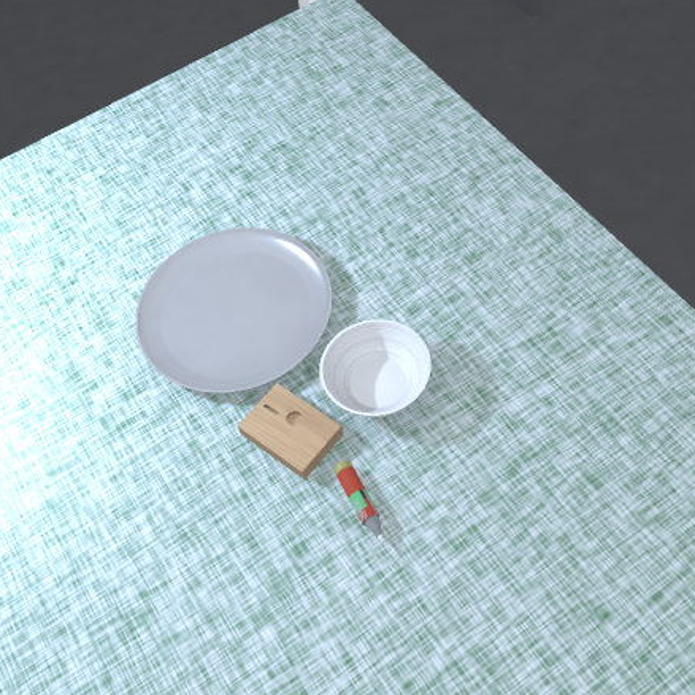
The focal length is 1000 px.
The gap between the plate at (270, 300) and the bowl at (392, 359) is 0.025 m.
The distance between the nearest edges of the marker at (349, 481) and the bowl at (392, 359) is 0.043 m.
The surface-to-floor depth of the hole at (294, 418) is 0.005 m.
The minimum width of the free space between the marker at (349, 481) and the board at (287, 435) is 0.020 m.
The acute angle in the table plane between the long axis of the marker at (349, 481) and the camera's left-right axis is 64°.
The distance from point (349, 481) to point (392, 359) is 0.145 m.
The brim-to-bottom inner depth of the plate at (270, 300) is 0.013 m.
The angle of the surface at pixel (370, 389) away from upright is 90°.
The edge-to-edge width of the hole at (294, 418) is 0.015 m.
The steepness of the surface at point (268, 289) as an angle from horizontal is 0°.
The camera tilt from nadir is 33°.
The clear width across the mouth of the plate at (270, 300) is 0.207 m.
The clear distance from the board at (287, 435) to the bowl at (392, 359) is 0.015 m.
